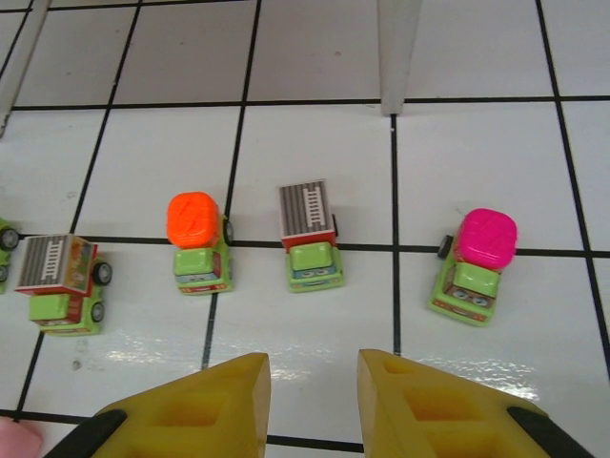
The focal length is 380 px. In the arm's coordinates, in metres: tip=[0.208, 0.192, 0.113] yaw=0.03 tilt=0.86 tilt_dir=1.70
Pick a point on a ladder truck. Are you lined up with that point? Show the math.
Ladder truck: pixel (311, 238)
Going straight down, the gripper lands at: (337, 379)
Error right in the picture: about -0.008 m
Error up in the picture: about 0.063 m
Picture right, in the arm's axes = (cos(yaw), sin(yaw)) = (cos(0.03), sin(0.03)) = (1.000, 0.030)
Picture up, in the arm's axes = (-sin(yaw), cos(yaw)) = (-0.030, 1.000)
Move = error right * picture right + error up * picture up = -0.008 * (1.000, 0.030) + 0.063 * (-0.030, 1.000) = (-0.010, 0.063) m
Goal = tip + move = (0.208, 0.192) + (-0.010, 0.063) = (0.198, 0.255) m
Length of the move = sqrt((-0.010)^2 + 0.063^2) = 0.064 m
Lined up (within 0.02 m)? 0.064 >= 0.02, so no
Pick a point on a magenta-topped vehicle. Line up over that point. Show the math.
Magenta-topped vehicle: pixel (475, 253)
Going straight down, the gripper lands at: (337, 379)
Error right in the picture: about 0.068 m
Error up in the picture: about 0.051 m
Picture right, in the arm's axes = (cos(yaw), sin(yaw)) = (cos(0.03), sin(0.03)) = (1.000, 0.030)
Picture up, in the arm's axes = (-sin(yaw), cos(yaw)) = (-0.030, 1.000)
Move = error right * picture right + error up * picture up = 0.068 * (1.000, 0.030) + 0.051 * (-0.030, 1.000) = (0.066, 0.053) m
Goal = tip + move = (0.208, 0.192) + (0.066, 0.053) = (0.274, 0.245) m
Length of the move = sqrt(0.066^2 + 0.053^2) = 0.085 m
Lined up before moving (within 0.02 m)? 0.085 >= 0.02, so no
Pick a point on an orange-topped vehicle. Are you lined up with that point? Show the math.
Orange-topped vehicle: pixel (197, 243)
Going straight down, the gripper lands at: (337, 379)
Error right in the picture: about -0.065 m
Error up in the picture: about 0.064 m
Picture right, in the arm's axes = (cos(yaw), sin(yaw)) = (cos(0.03), sin(0.03)) = (1.000, 0.030)
Picture up, in the arm's axes = (-sin(yaw), cos(yaw)) = (-0.030, 1.000)
Move = error right * picture right + error up * picture up = -0.065 * (1.000, 0.030) + 0.064 * (-0.030, 1.000) = (-0.067, 0.062) m
Goal = tip + move = (0.208, 0.192) + (-0.067, 0.062) = (0.141, 0.254) m
Length of the move = sqrt((-0.067)^2 + 0.062^2) = 0.091 m
Lined up (within 0.02 m)? 0.091 >= 0.02, so no
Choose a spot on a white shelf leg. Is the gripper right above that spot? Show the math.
White shelf leg: pixel (397, 53)
Going straight down, the gripper lands at: (337, 379)
Error right in the picture: about 0.042 m
Error up in the picture: about 0.152 m
Picture right, in the arm's axes = (cos(yaw), sin(yaw)) = (cos(0.03), sin(0.03)) = (1.000, 0.030)
Picture up, in the arm's axes = (-sin(yaw), cos(yaw)) = (-0.030, 1.000)
Move = error right * picture right + error up * picture up = 0.042 * (1.000, 0.030) + 0.152 * (-0.030, 1.000) = (0.037, 0.153) m
Goal = tip + move = (0.208, 0.192) + (0.037, 0.153) = (0.245, 0.345) m
Length of the move = sqrt(0.037^2 + 0.153^2) = 0.157 m
Lined up (within 0.02 m)? 0.157 >= 0.02, so no
